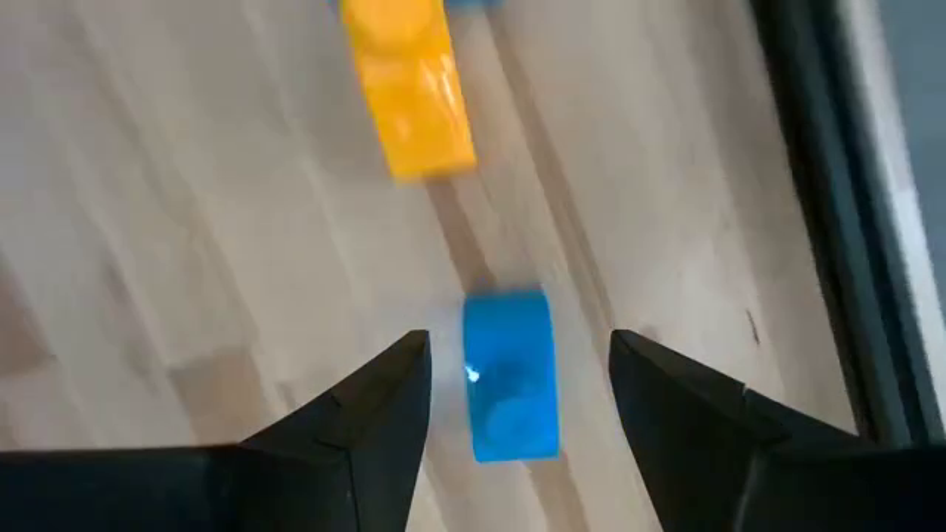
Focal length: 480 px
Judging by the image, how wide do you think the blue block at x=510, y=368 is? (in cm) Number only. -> 3.1
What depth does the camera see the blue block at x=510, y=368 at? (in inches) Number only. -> 6.5
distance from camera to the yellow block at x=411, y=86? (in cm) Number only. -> 15.5
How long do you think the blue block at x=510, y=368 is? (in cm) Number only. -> 6.0
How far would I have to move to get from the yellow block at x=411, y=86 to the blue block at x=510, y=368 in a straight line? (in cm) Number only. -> 9.9
